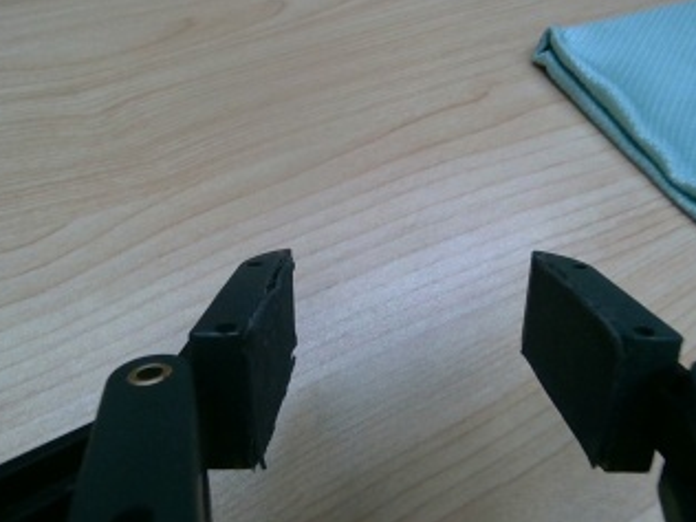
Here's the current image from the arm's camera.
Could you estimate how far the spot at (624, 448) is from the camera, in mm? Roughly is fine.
71
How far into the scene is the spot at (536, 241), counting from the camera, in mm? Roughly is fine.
148
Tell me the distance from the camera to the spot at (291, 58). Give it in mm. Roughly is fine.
198
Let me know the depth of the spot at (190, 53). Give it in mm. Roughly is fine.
197
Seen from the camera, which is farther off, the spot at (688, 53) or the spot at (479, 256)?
spot at (688, 53)
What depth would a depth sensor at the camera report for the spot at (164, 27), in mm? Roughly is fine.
208
